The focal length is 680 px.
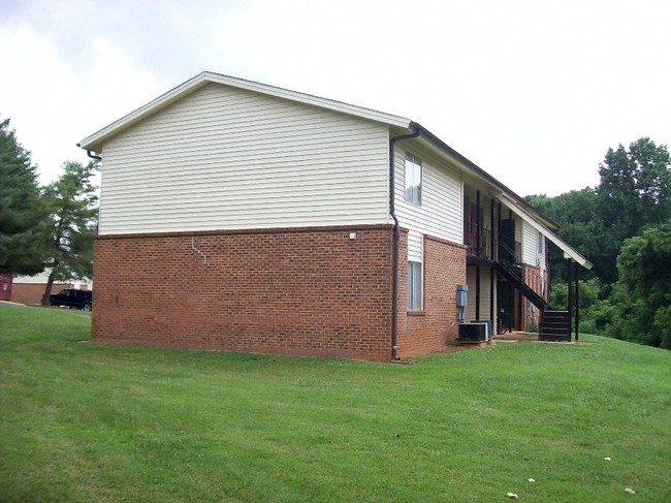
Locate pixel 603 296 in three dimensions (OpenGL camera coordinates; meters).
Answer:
(24.75, -4.20, -62.53)

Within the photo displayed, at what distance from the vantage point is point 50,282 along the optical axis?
43125mm

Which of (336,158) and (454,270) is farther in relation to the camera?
(454,270)

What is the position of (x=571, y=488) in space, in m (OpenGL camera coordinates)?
(2.24, -2.24, -6.43)

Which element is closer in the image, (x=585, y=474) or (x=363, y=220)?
(x=585, y=474)

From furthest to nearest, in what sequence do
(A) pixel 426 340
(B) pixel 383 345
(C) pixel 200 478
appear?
(A) pixel 426 340, (B) pixel 383 345, (C) pixel 200 478

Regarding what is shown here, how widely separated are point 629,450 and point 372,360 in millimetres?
7192

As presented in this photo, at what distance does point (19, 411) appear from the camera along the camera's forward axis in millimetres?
8430

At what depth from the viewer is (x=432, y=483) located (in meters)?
6.29

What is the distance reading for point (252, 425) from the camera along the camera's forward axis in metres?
8.10

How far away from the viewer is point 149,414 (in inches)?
333

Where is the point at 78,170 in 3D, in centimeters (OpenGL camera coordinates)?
(-1755, 551, -4631)

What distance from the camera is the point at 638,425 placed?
9109 mm

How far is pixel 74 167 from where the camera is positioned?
46.7 metres

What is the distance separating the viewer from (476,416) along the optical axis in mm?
8938

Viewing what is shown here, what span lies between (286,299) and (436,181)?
563cm

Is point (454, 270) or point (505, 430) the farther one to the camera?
point (454, 270)

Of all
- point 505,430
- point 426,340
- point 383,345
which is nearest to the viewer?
point 505,430

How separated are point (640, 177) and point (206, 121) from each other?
5774 centimetres

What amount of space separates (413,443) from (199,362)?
307 inches

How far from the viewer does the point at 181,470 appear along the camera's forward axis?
641 cm

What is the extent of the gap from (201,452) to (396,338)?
8285 mm

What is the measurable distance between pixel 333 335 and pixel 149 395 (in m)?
5.92
